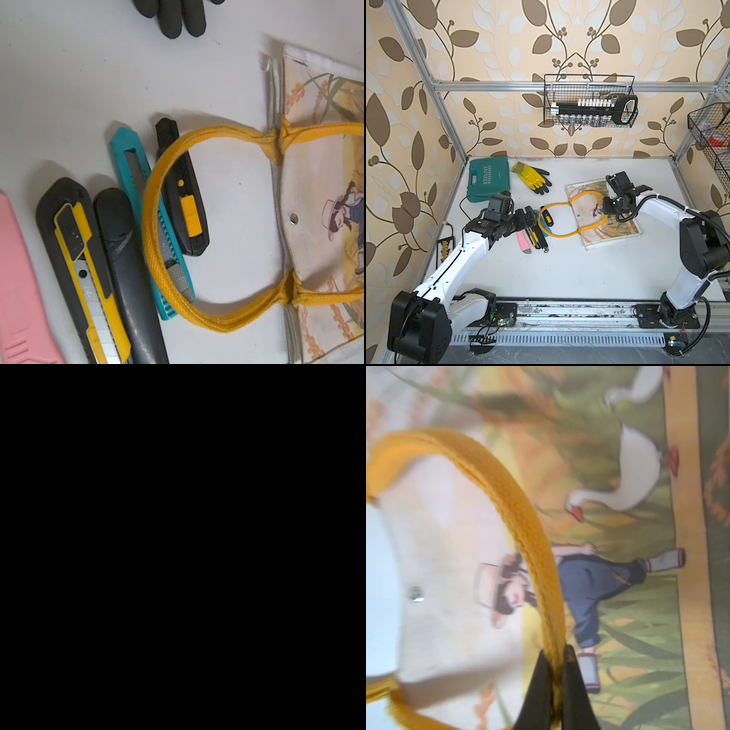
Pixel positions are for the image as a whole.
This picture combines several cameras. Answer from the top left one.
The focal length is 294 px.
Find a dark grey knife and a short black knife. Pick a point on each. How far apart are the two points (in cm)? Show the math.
Dark grey knife: at (130, 285), depth ≈ 21.0 cm
Short black knife: at (182, 196), depth ≈ 24.0 cm
Difference in the image plane ≈ 7.3 cm
Depth difference = 24.0 - 21.0 = 3.0 cm
Distance = sqrt(difference in the image plane^2 + depth difference^2) = sqrt(7.3^2 + 3.0^2) = 7.9 cm
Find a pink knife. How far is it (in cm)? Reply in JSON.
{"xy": [16, 294], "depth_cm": 17.7}
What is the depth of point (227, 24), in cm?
28.7
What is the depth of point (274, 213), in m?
0.314
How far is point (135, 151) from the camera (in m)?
0.222
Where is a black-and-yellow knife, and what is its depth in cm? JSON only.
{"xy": [80, 276], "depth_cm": 19.2}
